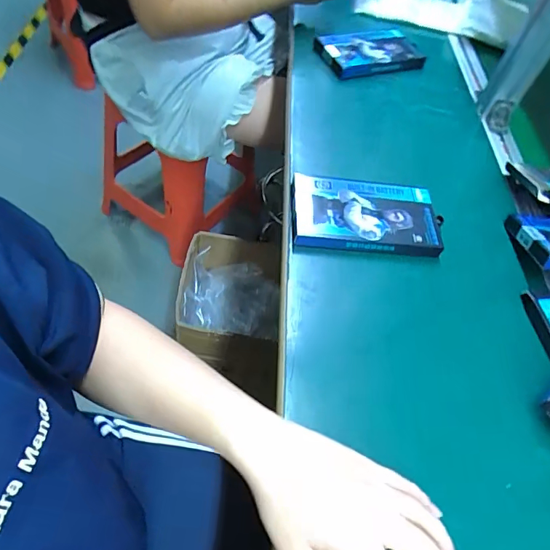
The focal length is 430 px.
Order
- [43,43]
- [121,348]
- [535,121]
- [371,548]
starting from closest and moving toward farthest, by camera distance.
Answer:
1. [371,548]
2. [121,348]
3. [535,121]
4. [43,43]

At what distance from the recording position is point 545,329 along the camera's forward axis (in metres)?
0.432

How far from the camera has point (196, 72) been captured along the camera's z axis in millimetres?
834

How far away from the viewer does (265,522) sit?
28.9 centimetres

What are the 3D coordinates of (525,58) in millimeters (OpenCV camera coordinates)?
(337, -291, 573)

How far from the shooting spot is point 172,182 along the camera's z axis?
102.9 cm

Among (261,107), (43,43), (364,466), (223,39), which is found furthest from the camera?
(43,43)

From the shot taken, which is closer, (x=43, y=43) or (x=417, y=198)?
(x=417, y=198)

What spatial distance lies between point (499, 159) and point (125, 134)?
989 millimetres

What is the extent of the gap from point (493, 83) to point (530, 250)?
11.15 inches

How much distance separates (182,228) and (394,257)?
795mm

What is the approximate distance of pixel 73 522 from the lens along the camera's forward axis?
0.793 ft

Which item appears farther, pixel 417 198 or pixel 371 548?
pixel 417 198

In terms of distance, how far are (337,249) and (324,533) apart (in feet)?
0.897

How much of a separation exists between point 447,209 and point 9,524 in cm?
56.4

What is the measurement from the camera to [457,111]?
2.132ft

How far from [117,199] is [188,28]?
62.4cm

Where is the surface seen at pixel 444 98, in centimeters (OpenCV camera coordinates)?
(26.3, -27.5, 66.3)

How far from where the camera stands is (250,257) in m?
0.994

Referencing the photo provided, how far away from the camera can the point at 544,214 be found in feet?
1.709

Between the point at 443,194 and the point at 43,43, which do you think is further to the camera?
the point at 43,43

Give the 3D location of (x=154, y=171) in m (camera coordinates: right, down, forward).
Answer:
(-0.362, -0.312, 1.280)

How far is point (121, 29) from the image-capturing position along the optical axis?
2.624 feet
